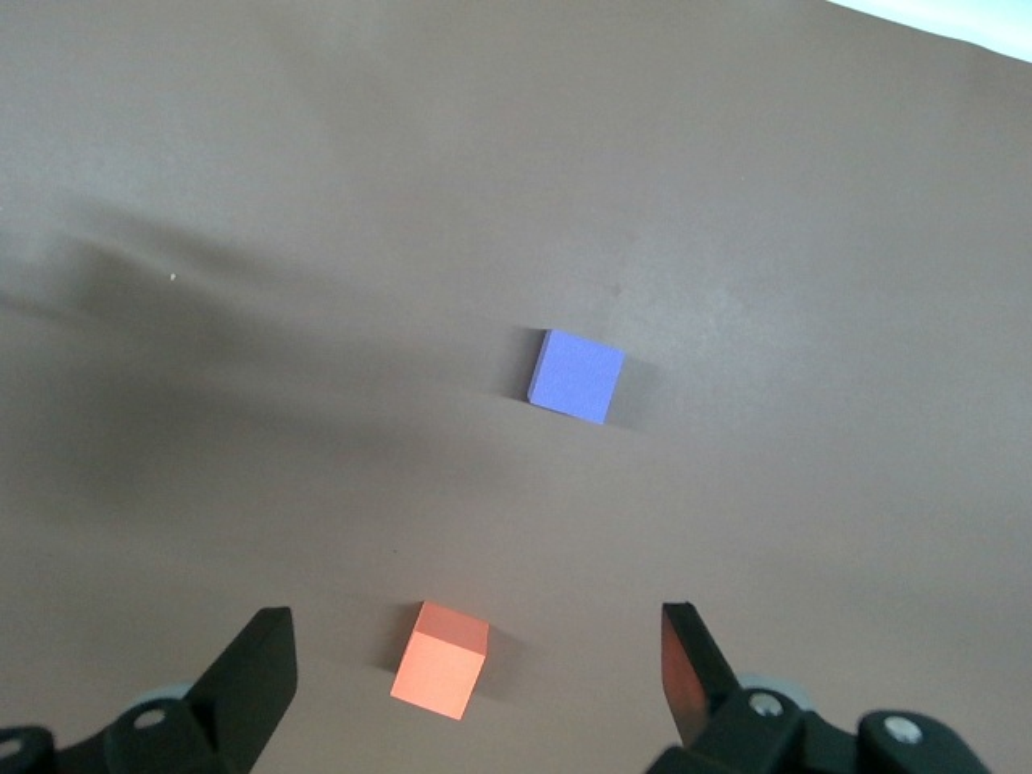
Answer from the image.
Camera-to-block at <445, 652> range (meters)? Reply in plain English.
The estimated depth of the block at <445, 652> from the camera is 0.507 m.

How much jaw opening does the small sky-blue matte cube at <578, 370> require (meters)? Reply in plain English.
For the small sky-blue matte cube at <578, 370>, the width is 0.061 m.

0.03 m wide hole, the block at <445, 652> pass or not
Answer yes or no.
No

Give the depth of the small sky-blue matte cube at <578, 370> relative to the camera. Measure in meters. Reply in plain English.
Along the camera's viewing axis, the small sky-blue matte cube at <578, 370> is 0.484 m out.

